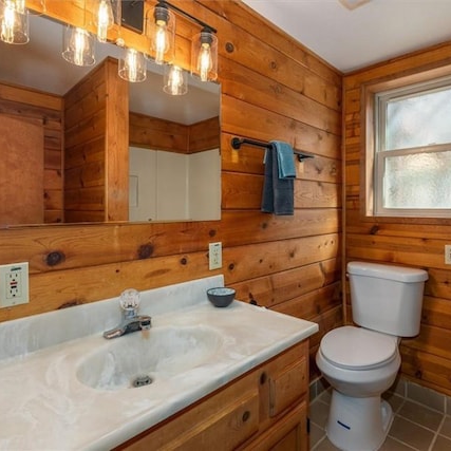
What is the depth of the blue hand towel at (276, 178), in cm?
158.7
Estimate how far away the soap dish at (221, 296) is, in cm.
128.9
